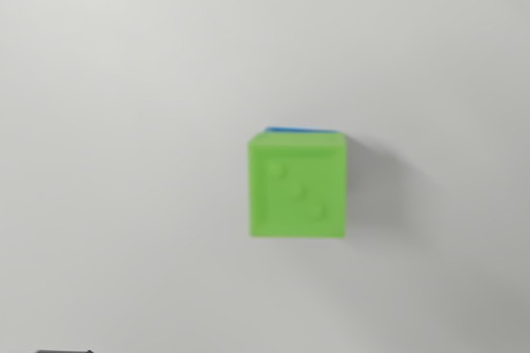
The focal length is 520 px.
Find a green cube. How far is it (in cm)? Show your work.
Location: (297, 167)
Endpoints: (250, 184), (345, 184)
Span in pixels = 345 − 250 = 95 px
Physical span ≈ 5.2 cm
Distance from the camera = focal length × physical span ÷ span in pixels = 520 × 5.2 ÷ 95 = 28.5 cm
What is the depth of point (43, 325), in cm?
41.8
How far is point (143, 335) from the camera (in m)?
0.421
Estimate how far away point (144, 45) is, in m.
0.362
